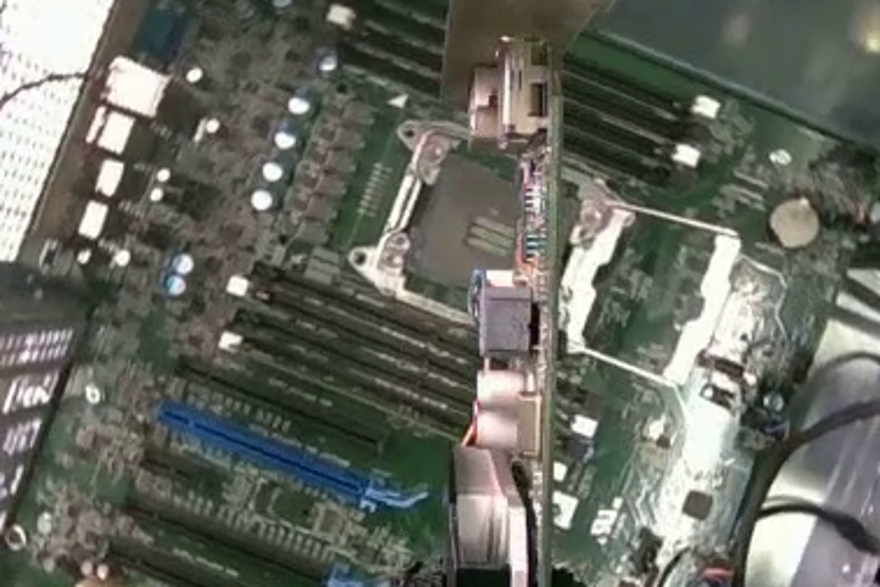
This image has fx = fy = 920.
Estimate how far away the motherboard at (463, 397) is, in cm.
37.7
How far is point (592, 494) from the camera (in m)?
0.382
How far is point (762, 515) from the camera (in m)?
0.384
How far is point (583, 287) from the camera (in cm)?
36.8
